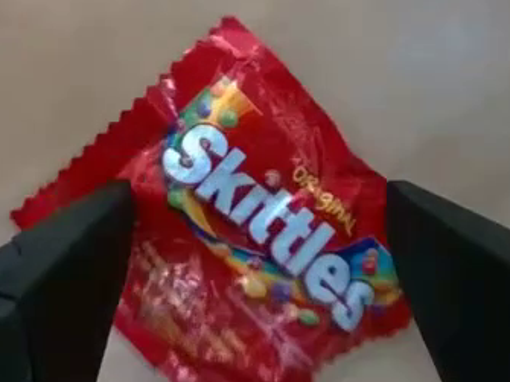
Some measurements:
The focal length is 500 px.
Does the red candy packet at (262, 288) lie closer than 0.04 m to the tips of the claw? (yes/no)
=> Yes.
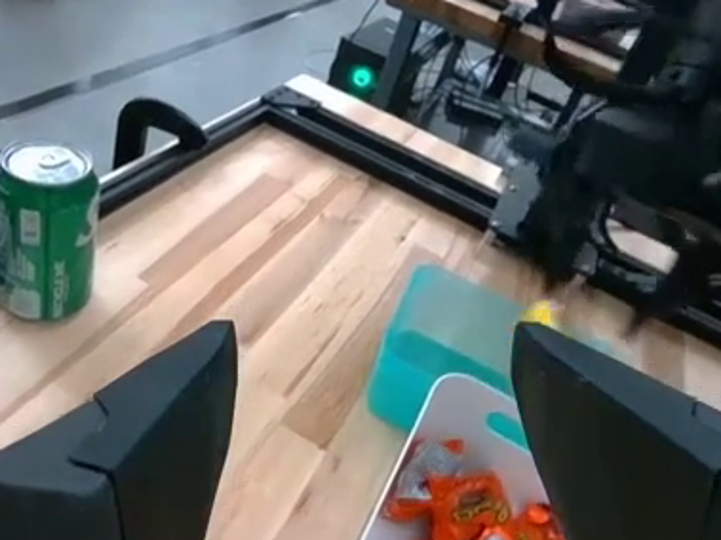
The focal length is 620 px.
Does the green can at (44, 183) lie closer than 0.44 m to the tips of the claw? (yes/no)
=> Yes.
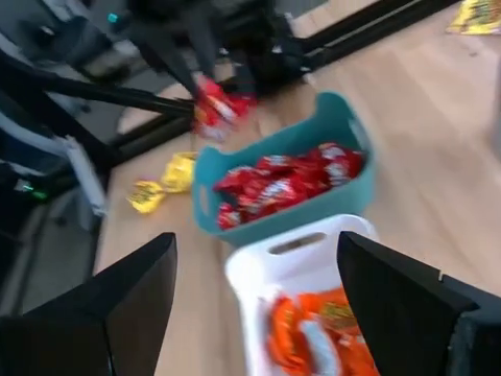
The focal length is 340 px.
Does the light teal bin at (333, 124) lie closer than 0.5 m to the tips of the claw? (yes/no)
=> Yes.
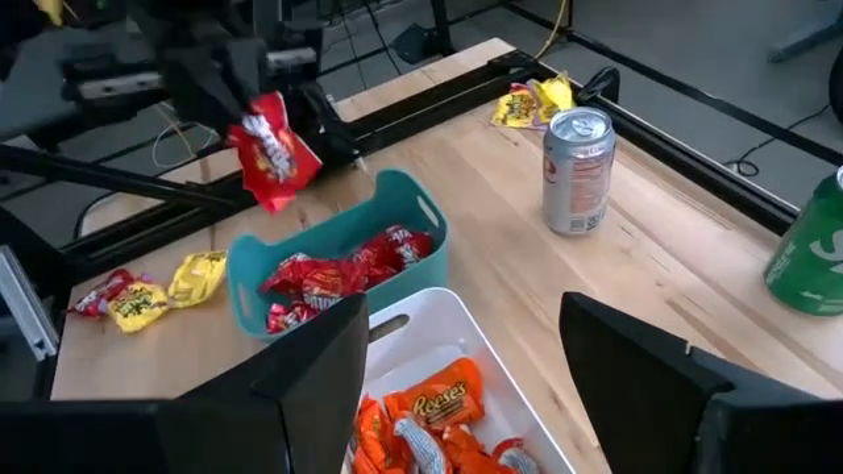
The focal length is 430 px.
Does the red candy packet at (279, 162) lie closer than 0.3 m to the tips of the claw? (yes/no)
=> Yes.
